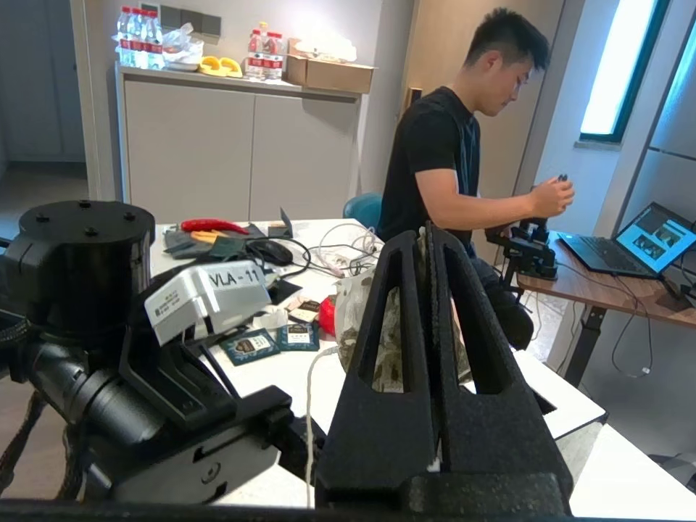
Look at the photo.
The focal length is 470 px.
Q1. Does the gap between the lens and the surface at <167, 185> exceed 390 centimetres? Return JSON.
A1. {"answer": false}

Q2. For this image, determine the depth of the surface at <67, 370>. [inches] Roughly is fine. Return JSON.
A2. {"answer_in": 10}

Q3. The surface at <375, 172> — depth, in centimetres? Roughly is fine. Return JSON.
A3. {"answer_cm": 274}

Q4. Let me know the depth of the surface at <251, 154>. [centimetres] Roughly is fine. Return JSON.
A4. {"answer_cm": 226}

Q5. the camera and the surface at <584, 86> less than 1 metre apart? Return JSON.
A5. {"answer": false}

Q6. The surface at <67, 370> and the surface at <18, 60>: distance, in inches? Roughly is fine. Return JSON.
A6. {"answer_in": 150}

